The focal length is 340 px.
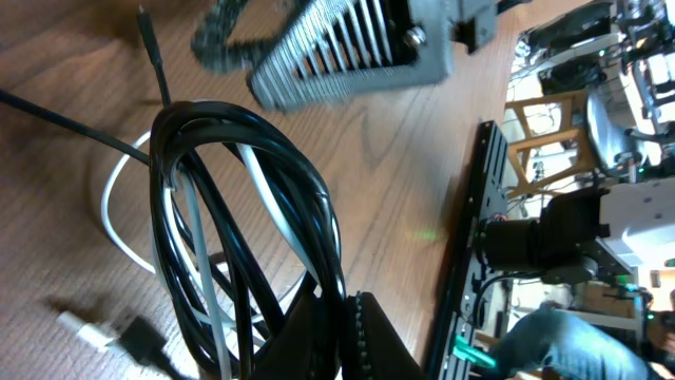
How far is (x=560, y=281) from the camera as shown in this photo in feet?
1.176

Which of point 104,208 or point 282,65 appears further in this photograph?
point 104,208

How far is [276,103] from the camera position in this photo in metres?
0.121

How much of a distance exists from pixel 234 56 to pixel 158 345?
169mm

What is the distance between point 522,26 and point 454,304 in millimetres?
677

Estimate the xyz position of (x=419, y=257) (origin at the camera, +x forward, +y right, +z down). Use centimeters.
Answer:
(38.7, 9.0, 7.5)

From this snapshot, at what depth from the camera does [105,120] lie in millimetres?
196

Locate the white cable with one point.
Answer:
(107, 213)

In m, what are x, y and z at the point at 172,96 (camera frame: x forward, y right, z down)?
(0.223, -0.109, -0.061)

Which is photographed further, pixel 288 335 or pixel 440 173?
pixel 440 173

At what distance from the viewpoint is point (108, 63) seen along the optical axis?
200 millimetres

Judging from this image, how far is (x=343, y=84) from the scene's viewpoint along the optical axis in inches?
4.99

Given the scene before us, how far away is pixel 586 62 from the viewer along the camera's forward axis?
7.099 feet

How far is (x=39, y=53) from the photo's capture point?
0.179 meters

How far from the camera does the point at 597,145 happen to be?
164.2 centimetres

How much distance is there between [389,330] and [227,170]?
20.0 cm

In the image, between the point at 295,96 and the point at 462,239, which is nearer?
the point at 295,96

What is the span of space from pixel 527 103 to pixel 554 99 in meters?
0.193

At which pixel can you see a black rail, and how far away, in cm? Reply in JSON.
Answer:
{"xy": [476, 243], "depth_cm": 42.0}
